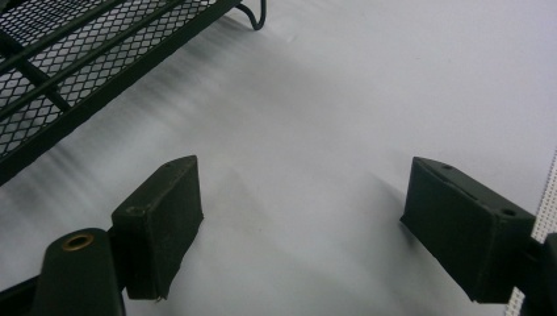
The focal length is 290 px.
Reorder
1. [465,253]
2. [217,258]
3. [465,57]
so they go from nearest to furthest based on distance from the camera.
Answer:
[465,253], [217,258], [465,57]

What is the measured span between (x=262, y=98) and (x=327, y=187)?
5.4 cm

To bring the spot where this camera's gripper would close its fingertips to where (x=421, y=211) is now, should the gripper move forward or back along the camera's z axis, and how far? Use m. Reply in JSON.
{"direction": "back", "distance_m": 0.026}

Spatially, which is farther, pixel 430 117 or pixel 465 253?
pixel 430 117

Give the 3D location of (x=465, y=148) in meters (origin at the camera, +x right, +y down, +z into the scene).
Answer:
(0.082, -0.004, 0.125)

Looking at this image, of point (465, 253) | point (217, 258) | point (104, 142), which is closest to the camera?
point (465, 253)

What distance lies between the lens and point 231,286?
101mm

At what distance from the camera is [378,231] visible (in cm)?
10.9

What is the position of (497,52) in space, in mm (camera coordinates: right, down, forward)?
(117, -56, 151)

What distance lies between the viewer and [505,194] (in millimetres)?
115

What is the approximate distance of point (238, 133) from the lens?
0.13m

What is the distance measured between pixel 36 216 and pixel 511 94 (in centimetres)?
21.9

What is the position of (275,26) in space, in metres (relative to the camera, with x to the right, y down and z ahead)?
(-0.002, -0.074, 0.162)

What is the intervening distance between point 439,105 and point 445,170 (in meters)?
0.07

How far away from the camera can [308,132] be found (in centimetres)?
12.9

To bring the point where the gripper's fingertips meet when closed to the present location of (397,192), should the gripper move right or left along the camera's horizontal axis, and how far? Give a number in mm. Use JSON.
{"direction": "right", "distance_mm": 40}

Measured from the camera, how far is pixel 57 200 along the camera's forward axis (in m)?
0.12

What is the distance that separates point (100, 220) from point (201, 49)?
9.9 centimetres

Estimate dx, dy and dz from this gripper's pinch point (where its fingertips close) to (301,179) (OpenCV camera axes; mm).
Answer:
(1, 3, 7)

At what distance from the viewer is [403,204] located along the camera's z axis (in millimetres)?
115

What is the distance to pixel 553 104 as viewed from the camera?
13.4cm

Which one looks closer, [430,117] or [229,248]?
[229,248]

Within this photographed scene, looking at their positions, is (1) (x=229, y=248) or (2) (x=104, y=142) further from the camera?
(2) (x=104, y=142)

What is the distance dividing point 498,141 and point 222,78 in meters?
0.13

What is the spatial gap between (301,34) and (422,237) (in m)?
0.12

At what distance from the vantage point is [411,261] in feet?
0.34

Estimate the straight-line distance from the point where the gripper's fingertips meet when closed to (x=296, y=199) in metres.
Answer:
0.01
